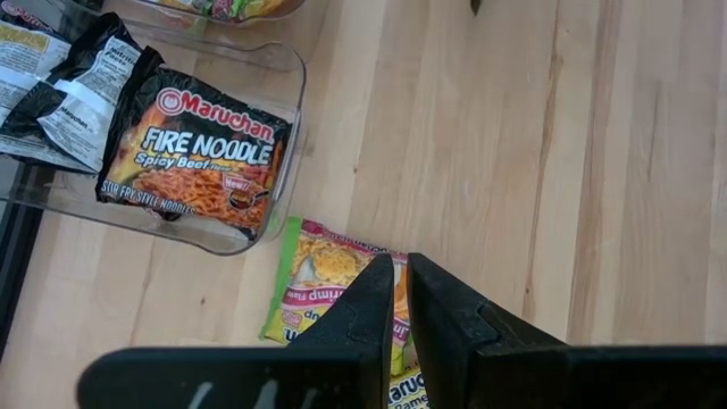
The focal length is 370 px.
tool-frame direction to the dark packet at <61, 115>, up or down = up
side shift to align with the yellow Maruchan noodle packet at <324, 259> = 5 centimetres to the left
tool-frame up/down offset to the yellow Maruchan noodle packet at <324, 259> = 10 centimetres down
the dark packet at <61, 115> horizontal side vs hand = left
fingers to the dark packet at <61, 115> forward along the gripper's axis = 19 centimetres
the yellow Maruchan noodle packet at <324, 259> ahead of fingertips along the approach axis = 20 centimetres
